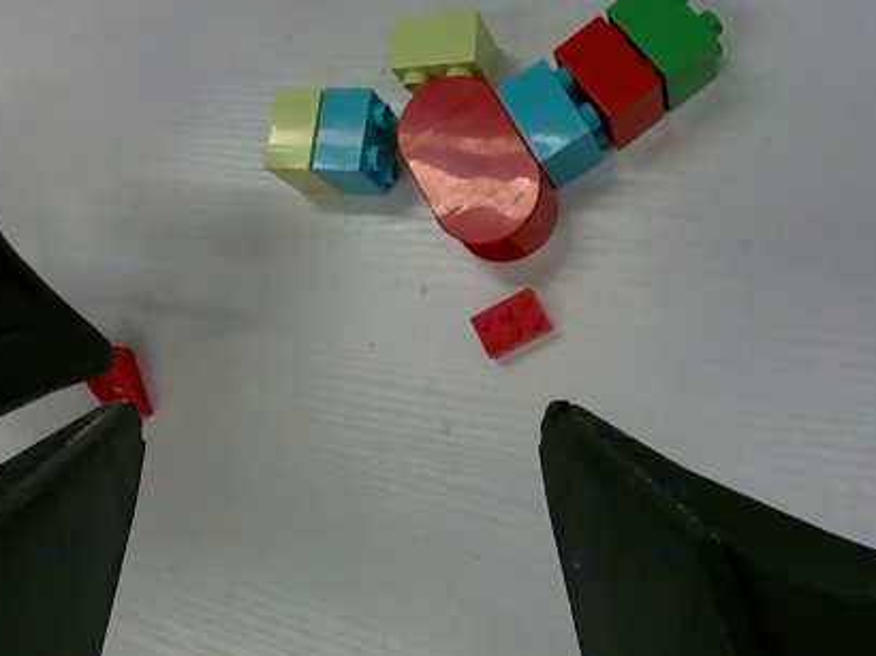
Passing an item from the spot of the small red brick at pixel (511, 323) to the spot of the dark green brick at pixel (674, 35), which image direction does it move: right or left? right
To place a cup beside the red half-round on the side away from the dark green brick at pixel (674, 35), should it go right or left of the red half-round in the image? left
